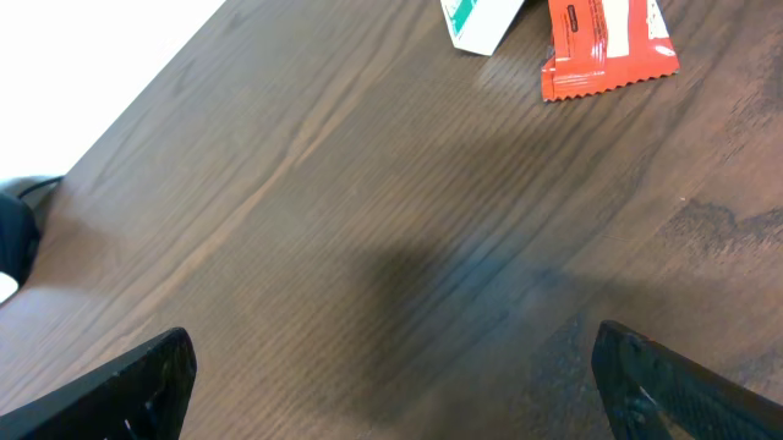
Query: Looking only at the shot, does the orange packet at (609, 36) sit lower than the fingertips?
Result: No.
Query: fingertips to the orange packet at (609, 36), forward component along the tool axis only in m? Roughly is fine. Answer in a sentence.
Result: The along-axis distance from the fingertips to the orange packet at (609, 36) works out to 0.11 m.
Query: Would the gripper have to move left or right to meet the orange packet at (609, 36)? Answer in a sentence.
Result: In the photo, the orange packet at (609, 36) is found to the right of the gripper.
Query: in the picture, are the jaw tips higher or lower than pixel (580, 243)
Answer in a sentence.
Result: The jaw tips are lower in the picture.
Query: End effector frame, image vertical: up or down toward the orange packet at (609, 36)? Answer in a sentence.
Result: To line up on the orange packet at (609, 36), the camera view shows the gripper should go up.
